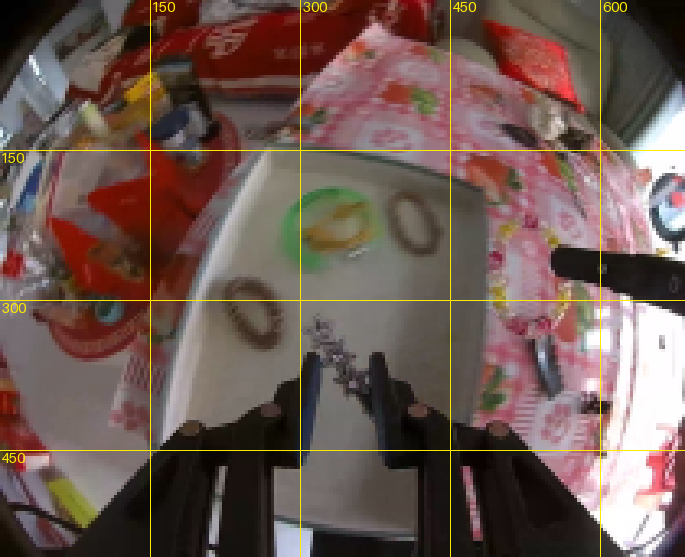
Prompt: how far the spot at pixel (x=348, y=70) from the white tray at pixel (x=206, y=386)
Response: 18.5 inches.

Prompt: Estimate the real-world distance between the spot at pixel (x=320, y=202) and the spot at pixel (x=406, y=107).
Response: 8.2 inches.

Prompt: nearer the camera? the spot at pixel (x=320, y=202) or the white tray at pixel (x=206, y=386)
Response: The white tray at pixel (x=206, y=386).

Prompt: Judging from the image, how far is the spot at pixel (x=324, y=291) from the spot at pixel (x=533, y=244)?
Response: 9.0 inches.

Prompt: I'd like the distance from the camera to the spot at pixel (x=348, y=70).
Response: 12.5 inches.

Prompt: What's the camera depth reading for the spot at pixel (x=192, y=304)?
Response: 6.6 inches.

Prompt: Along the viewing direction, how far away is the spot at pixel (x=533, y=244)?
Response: 9.1 inches.

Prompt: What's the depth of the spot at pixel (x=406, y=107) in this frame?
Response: 11.2 inches.

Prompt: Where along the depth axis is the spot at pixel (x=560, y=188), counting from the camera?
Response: 10.3 inches.

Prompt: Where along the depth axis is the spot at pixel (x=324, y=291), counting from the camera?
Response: 7.9 inches.

